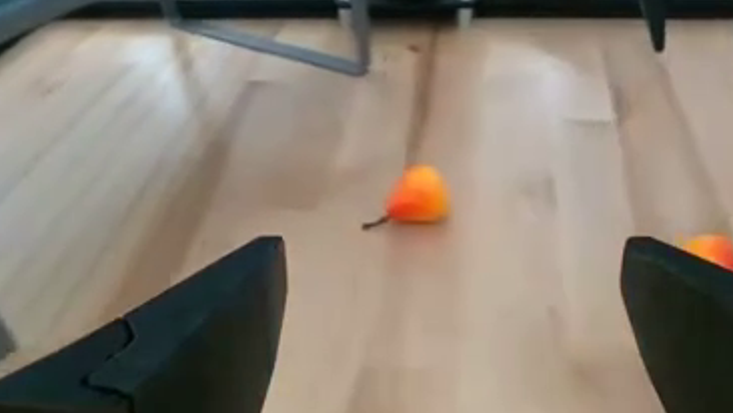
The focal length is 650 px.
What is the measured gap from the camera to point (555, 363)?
0.294 metres

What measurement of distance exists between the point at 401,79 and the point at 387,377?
272 millimetres

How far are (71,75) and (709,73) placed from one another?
1.701ft

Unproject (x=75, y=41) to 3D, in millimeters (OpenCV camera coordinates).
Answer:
(-271, -155, 607)

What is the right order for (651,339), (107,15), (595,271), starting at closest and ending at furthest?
(651,339), (595,271), (107,15)

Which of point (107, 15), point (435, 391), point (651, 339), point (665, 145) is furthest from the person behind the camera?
point (107, 15)

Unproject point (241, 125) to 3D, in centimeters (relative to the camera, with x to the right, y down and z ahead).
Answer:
(-9.0, -5.9, 47.1)

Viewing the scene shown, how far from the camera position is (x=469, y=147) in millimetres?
425

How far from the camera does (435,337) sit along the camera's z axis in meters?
0.312

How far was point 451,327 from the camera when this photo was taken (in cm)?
31.5

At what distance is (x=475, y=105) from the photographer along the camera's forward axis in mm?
463

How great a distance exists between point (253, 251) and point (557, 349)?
23.3cm

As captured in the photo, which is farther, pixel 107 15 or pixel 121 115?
pixel 107 15

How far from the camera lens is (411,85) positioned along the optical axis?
49.4 centimetres

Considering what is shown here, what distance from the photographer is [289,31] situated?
582mm

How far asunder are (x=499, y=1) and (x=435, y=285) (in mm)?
329

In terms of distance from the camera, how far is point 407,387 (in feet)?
0.960

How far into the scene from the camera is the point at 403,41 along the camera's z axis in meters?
0.552

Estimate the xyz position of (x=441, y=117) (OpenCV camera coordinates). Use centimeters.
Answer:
(5.4, -6.3, 45.5)

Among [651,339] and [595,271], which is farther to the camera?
[595,271]

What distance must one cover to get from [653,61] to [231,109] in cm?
32.9

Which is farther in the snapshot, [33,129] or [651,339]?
[33,129]
